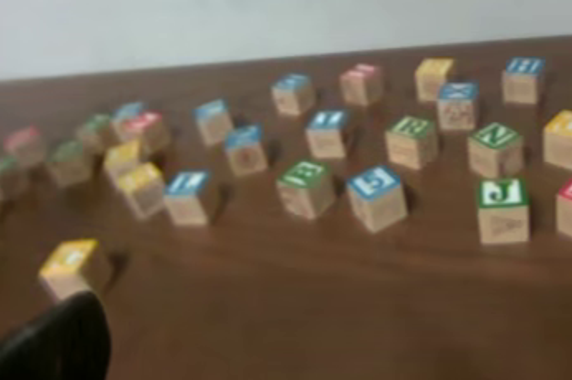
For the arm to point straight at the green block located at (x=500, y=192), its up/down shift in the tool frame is 10.0 cm down.
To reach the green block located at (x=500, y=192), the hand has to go right.
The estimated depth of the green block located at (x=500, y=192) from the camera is 33.9 cm.
